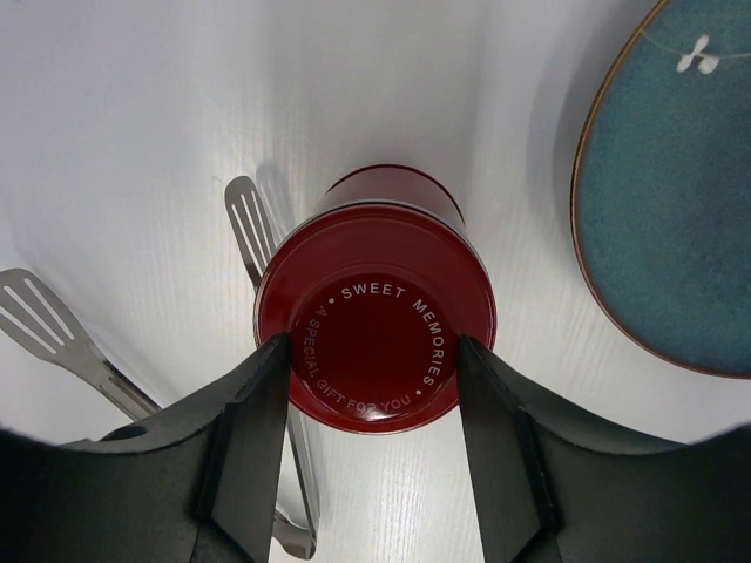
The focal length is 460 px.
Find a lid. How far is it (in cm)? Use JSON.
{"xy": [373, 286], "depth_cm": 13.1}
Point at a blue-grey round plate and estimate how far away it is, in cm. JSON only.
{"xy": [661, 190], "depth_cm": 22.4}
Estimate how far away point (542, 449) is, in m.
0.071
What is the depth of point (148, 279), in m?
0.276
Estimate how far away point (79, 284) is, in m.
0.280
